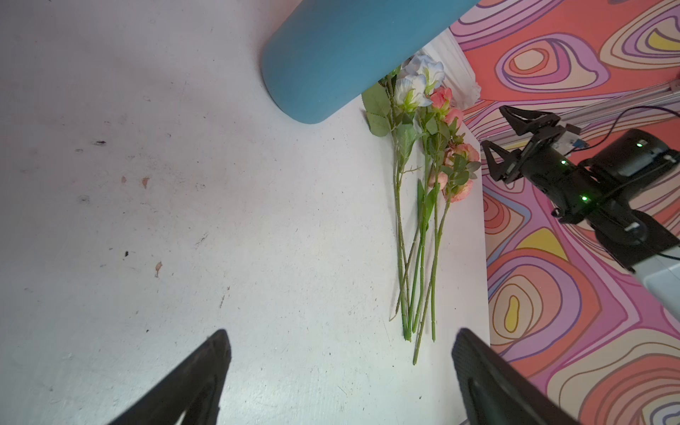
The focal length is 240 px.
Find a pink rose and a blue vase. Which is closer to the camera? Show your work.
Pink rose: pixel (464, 191), depth ≈ 52.0 cm
Blue vase: pixel (341, 43), depth ≈ 19.7 cm
Compare the depths: 19.7 < 52.0
Closer: blue vase
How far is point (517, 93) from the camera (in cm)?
63.9
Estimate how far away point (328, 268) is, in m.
0.297
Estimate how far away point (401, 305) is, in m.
0.390
